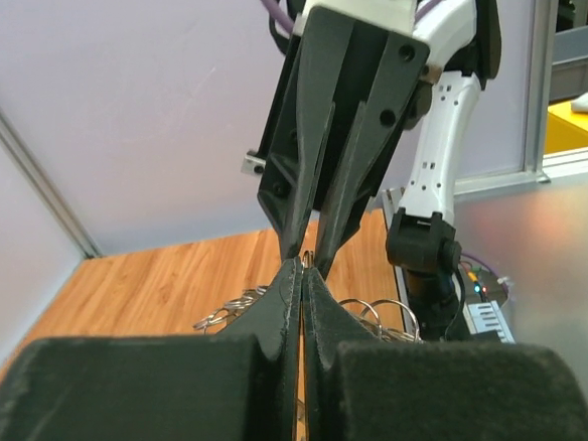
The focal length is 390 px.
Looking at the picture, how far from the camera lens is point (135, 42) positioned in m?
0.708

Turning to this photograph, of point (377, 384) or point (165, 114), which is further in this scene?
point (165, 114)

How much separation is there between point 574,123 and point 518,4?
615mm

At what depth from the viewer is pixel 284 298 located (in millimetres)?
104

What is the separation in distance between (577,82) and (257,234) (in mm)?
1689

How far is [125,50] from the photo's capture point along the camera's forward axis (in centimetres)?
71.8

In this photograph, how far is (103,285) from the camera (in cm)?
83.4

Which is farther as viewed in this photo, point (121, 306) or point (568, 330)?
point (121, 306)

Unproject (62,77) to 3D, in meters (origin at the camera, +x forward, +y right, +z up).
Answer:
(0.753, -0.440, 0.273)

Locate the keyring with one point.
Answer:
(379, 311)

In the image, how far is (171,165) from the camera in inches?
33.26

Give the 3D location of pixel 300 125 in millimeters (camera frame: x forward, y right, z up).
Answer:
(173, 3, 42)

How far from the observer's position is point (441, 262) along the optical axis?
1.589 ft

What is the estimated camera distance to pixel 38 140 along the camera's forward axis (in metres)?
0.832

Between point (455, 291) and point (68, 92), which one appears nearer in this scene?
point (455, 291)

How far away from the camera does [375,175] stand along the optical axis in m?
0.203

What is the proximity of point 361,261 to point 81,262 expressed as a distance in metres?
0.678

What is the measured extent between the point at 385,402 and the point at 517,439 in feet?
0.033
